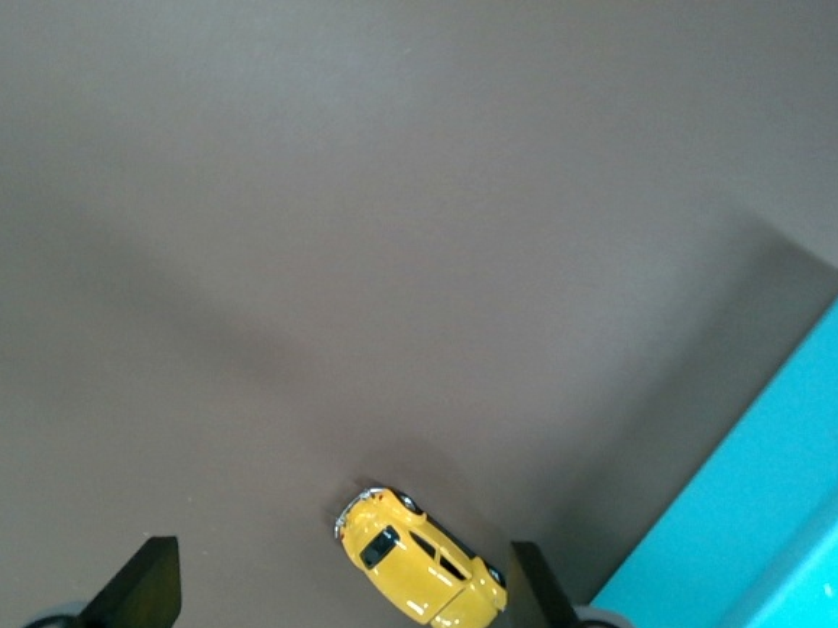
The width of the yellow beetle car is 5 cm.
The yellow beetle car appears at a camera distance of 30 cm.
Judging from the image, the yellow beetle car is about 11 cm long.
